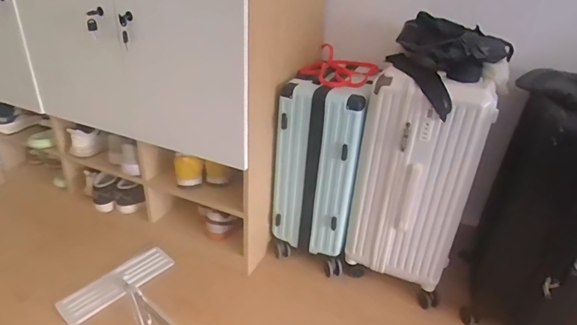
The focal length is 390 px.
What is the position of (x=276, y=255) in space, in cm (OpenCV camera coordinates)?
(-4.2, 33.0, 137.2)

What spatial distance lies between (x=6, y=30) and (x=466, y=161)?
1.410m

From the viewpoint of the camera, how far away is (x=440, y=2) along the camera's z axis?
3.728 feet

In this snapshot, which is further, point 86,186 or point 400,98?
point 86,186

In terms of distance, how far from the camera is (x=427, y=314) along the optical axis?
3.893 feet

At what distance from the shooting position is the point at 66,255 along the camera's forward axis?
4.510 ft

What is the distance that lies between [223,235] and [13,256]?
0.778 m

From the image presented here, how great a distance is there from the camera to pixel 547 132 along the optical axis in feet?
2.855

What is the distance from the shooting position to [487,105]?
3.068 feet

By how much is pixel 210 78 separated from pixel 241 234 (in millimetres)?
528

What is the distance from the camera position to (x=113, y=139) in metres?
1.315

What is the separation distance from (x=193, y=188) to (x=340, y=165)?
48.2 cm

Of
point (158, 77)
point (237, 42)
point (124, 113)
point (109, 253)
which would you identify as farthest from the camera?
point (109, 253)

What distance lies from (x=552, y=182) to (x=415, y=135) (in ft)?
1.206

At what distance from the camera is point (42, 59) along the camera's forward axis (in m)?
1.224

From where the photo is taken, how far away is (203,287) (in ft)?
4.019

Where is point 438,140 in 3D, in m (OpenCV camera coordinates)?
(0.384, -0.055, 0.992)

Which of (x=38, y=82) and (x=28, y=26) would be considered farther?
(x=38, y=82)

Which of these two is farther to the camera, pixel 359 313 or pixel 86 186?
pixel 86 186

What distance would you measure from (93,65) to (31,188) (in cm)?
80.5

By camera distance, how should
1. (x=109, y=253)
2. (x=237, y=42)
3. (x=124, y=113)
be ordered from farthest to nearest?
(x=109, y=253)
(x=124, y=113)
(x=237, y=42)

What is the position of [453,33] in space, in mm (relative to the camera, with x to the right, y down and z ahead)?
(438, -342, 1029)

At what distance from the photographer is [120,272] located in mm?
1221
